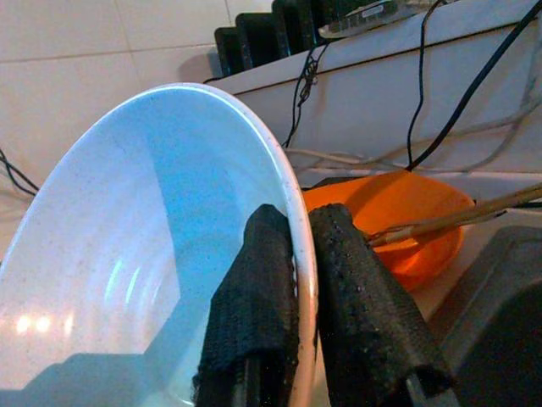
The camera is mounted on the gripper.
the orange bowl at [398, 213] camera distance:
38.7 centimetres
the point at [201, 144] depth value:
13.3 centimetres
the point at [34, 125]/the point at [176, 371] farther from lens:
the point at [34, 125]
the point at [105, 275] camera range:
16.7 centimetres
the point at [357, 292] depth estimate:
6.2 centimetres
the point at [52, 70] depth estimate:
63.4 centimetres
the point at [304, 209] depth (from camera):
7.6 centimetres
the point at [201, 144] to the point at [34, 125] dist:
64.9 centimetres
